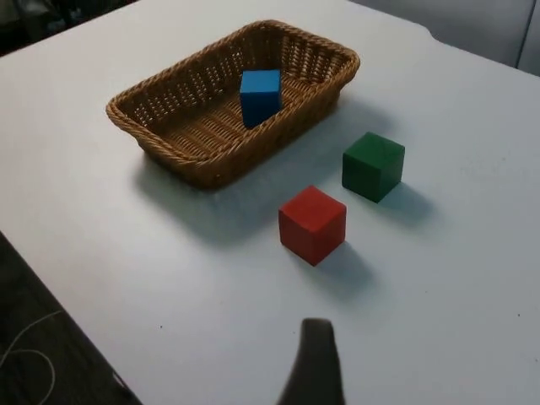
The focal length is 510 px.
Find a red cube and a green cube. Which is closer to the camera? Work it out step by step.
Red cube: at (312, 218), depth ≈ 49.6 cm
Green cube: at (374, 159), depth ≈ 55.2 cm
Comparison: 49.6 < 55.2
Closer to the camera: red cube
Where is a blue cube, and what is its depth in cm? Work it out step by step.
Position in the image: (261, 84)
Edges: (241, 99), (280, 98)
Apparent size = √((280 − 241)² + (99 − 98)²) = 39 px
True size ≈ 4.9 cm
Distance from the camera = focal length × true size / apparent size = 510 × 4.9 / 39 = 64.1 cm
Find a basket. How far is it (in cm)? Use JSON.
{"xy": [182, 114], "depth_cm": 70.0}
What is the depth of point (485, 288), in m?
0.486
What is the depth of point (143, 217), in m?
0.583
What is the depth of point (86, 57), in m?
0.855
